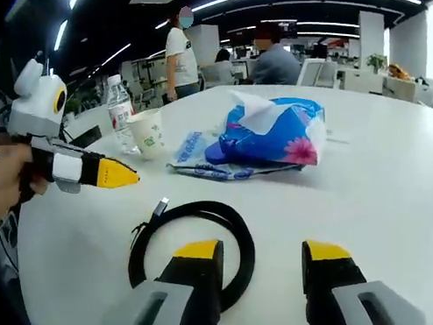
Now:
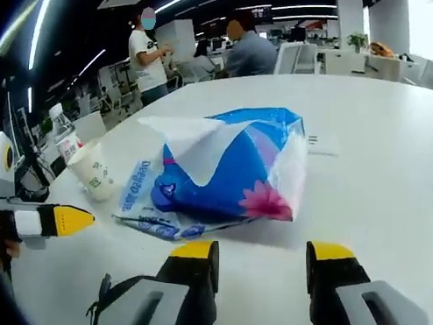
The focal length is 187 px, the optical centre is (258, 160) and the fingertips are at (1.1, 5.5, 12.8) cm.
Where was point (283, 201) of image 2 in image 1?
[313, 148]
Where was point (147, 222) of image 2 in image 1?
[203, 168]
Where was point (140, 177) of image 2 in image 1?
[193, 142]
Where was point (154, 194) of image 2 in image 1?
[209, 150]
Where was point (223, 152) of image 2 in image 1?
[277, 117]
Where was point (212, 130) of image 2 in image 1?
[270, 105]
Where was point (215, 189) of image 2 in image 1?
[268, 140]
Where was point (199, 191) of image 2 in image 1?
[256, 141]
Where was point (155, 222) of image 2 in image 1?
[211, 168]
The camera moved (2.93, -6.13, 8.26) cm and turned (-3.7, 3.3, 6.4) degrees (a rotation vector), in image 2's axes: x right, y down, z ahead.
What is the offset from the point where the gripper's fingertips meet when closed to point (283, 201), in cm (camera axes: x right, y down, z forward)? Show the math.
In image 1: (313, 148)
Lens distortion: small
Corrected for the turn = (313, 148) rotated by (3.7, -3.3, -6.4) degrees = (300, 131)
Shift in y = 131 - 201 = -70 px
Pixels from centre = 131 - 160 = -29 px
Depth = (focal length * move down - pixels from centre * move ahead) / shift = (187 * (-6.13) - (-29) * 8.26) / (-70) = (-1146.31 - (-239.54)) / (-70) = -906.77 / (-70) = 13.0 cm
Right of the camera = (x - centre x) * depth / focal length = (283 - 258) * 13.0 / 187 = 1.7 cm
Down from the camera = (y - centre y) * depth / focal length = (201 - 160) * 13.0 / 187 = 2.9 cm
From the fingertips = (right, down, depth) - fingertips = (1.7, 2.9, 13.0) - (1.1, 5.5, 12.8) = (0.6, -2.6, 0.2) cm
Between the fingers? no
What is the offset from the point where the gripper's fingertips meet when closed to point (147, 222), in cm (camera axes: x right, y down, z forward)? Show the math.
In image 1: (203, 168)
Lens distortion: too large to triangulate
Depth by eye ≈ 17.0 cm
Right of the camera ≈ -12.2 cm
Down from the camera ≈ 6.8 cm
From the fingertips = (right, down, depth) - fingertips = (-12.2, 6.8, 17.0) - (1.1, 5.5, 12.8) = (-13.3, 1.3, 4.2) cm
Between the fingers? no
